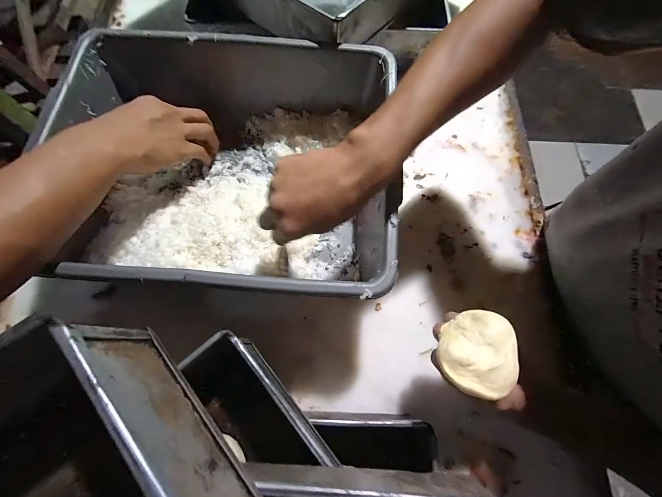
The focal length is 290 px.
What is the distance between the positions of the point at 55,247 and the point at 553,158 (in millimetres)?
1931

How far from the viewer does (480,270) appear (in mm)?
399

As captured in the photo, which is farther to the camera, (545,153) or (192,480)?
(545,153)

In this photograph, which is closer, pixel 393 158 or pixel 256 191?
pixel 393 158

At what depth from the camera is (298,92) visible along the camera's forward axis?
410 mm

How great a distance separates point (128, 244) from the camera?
1.168 ft

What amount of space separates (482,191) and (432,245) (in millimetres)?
124

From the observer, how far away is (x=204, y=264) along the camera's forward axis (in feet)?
1.177

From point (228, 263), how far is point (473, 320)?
271mm

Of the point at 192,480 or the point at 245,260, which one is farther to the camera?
the point at 245,260

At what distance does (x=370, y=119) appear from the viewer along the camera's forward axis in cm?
25.0

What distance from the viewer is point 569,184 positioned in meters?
1.444

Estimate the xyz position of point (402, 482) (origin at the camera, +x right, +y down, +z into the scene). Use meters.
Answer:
(0.044, 0.143, 0.180)

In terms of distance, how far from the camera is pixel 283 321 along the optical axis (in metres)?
0.388

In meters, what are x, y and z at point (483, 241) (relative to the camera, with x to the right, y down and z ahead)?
(0.218, -0.010, 0.420)

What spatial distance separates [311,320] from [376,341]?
0.089 m

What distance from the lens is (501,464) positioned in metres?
0.331

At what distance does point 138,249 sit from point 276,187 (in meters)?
0.215

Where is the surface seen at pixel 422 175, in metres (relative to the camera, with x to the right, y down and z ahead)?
(0.141, -0.113, 0.451)

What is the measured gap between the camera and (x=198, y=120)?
0.391 m

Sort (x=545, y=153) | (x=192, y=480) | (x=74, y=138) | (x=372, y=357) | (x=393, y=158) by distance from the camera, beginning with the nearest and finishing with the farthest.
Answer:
1. (x=192, y=480)
2. (x=393, y=158)
3. (x=74, y=138)
4. (x=372, y=357)
5. (x=545, y=153)

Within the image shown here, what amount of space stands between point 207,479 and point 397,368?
11.11 inches

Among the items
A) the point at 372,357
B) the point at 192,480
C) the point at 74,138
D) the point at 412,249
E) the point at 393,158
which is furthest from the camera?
the point at 412,249
